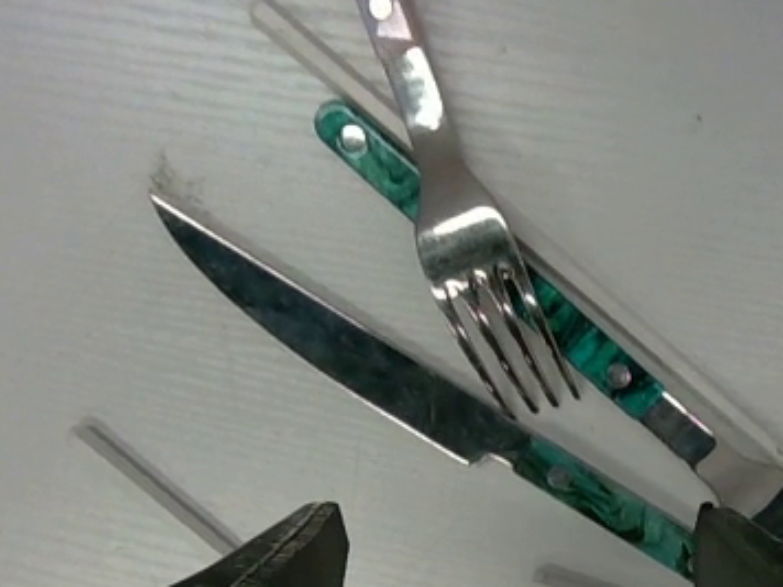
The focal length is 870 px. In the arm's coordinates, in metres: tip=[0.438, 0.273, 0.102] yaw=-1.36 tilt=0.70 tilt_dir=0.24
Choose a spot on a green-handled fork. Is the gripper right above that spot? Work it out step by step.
Green-handled fork: pixel (588, 355)
Going straight down, the gripper lands at: (528, 428)
Error right in the image ≈ 0.017 m
Error up in the image ≈ 0.020 m
Image right, in the arm's axes = (cos(yaw), sin(yaw)) = (cos(-1.36), sin(-1.36)) = (0.209, -0.978)
Image up, in the arm's axes = (-sin(yaw), cos(yaw)) = (0.978, 0.209)
Move = error right * image right + error up * image up = 0.017 * (0.209, -0.978) + 0.020 * (0.978, 0.209) = (0.023, -0.012) m
Target = tip + move = (0.438, 0.273) + (0.023, -0.012) = (0.461, 0.261) m
Length of the move = sqrt(0.023^2 + (-0.012)^2) = 0.026 m
Lined up (within 0.02 m)? 0.026 >= 0.02, so no
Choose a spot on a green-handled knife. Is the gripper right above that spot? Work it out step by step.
Green-handled knife: pixel (348, 346)
Going straight down, the gripper lands at: (528, 428)
Error right in the image ≈ -0.048 m
Error up in the image ≈ 0.023 m
Image right, in the arm's axes = (cos(yaw), sin(yaw)) = (cos(-1.36), sin(-1.36)) = (0.209, -0.978)
Image up, in the arm's axes = (-sin(yaw), cos(yaw)) = (0.978, 0.209)
Move = error right * image right + error up * image up = -0.048 * (0.209, -0.978) + 0.023 * (0.978, 0.209) = (0.012, 0.052) m
Target = tip + move = (0.438, 0.273) + (0.012, 0.052) = (0.450, 0.325) m
Length of the move = sqrt(0.012^2 + 0.052^2) = 0.053 m
Lined up (within 0.02 m)? 0.053 >= 0.02, so no
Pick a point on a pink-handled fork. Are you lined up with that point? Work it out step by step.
Pink-handled fork: pixel (434, 212)
Going straight down, the gripper lands at: (528, 428)
Error right in the image ≈ -0.023 m
Error up in the image ≈ 0.058 m
Image right, in the arm's axes = (cos(yaw), sin(yaw)) = (cos(-1.36), sin(-1.36)) = (0.209, -0.978)
Image up, in the arm's axes = (-sin(yaw), cos(yaw)) = (0.978, 0.209)
Move = error right * image right + error up * image up = -0.023 * (0.209, -0.978) + 0.058 * (0.978, 0.209) = (0.052, 0.035) m
Target = tip + move = (0.438, 0.273) + (0.052, 0.035) = (0.490, 0.308) m
Length of the move = sqrt(0.052^2 + 0.035^2) = 0.063 m
Lined up (within 0.02 m)? 0.063 >= 0.02, so no
